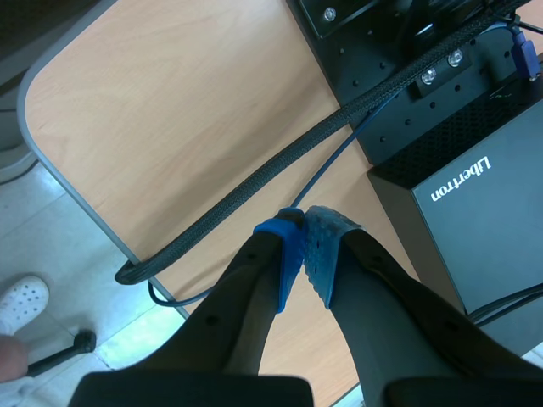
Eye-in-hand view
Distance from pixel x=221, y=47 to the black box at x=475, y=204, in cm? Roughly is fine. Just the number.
25
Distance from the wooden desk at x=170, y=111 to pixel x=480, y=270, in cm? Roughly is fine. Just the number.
31
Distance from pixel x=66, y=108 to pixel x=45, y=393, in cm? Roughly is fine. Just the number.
124
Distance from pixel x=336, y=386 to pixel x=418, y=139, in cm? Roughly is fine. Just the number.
31
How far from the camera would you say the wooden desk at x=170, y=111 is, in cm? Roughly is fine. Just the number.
28
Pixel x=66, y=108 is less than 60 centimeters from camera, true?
yes
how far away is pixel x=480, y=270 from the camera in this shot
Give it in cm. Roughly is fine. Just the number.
31
